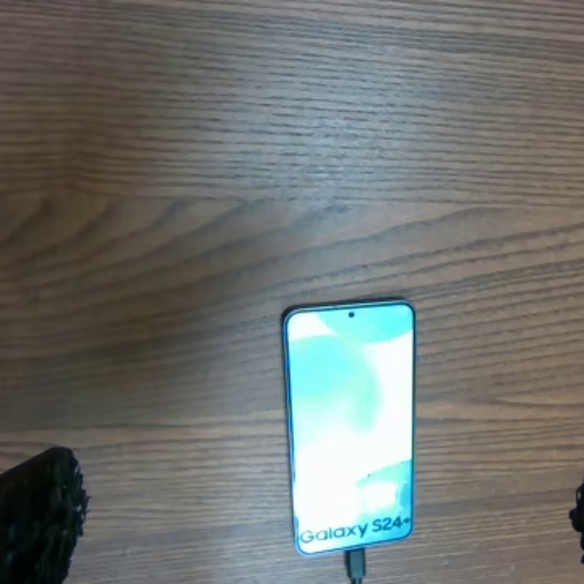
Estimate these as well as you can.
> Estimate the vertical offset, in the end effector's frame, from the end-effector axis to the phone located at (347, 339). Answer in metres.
0.080 m down.
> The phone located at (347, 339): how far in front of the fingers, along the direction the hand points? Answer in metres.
0.181 m.
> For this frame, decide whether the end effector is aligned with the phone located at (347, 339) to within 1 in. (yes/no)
No.
